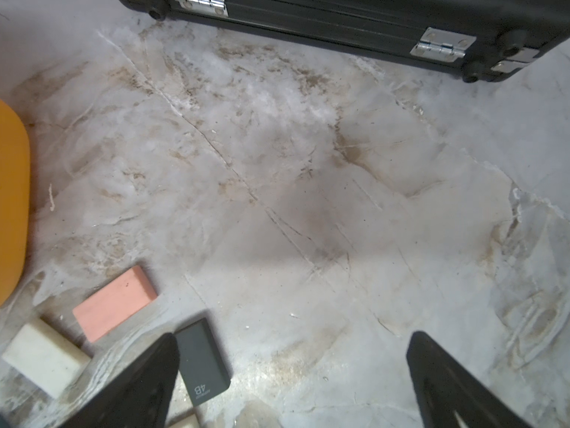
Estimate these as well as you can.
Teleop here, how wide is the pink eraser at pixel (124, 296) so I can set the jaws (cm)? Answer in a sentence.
The pink eraser at pixel (124, 296) measures 2.4 centimeters across.
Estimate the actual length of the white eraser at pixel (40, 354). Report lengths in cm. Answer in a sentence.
Based on the photo, the length of the white eraser at pixel (40, 354) is estimated at 4.6 centimeters.
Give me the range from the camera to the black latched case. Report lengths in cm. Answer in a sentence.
From the lens, the black latched case is about 15.2 centimeters away.
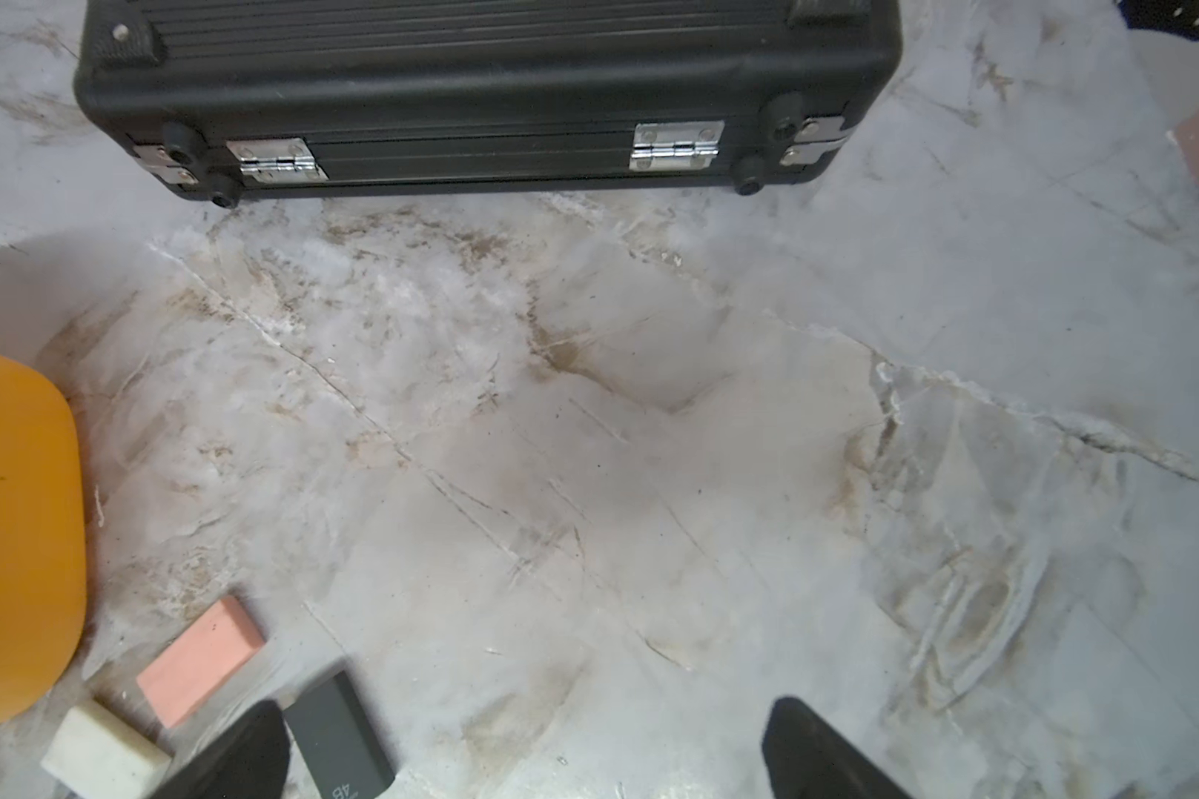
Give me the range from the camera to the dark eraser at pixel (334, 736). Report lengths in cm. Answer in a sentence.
From the lens, the dark eraser at pixel (334, 736) is about 19.1 centimeters away.
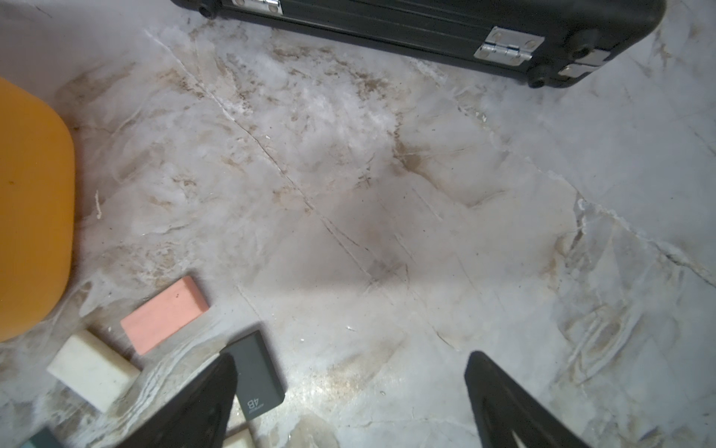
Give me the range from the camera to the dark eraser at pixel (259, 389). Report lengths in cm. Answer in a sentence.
From the lens, the dark eraser at pixel (259, 389) is about 15.7 centimeters away.
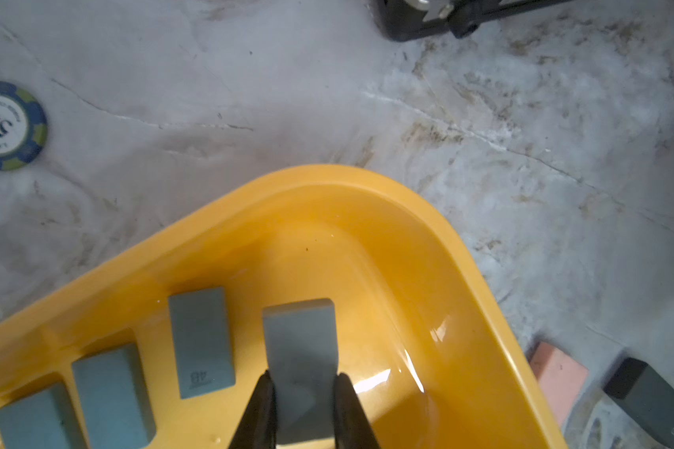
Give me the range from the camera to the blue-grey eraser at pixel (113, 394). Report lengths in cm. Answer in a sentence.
From the lens, the blue-grey eraser at pixel (113, 394) is about 11.9 centimeters away.
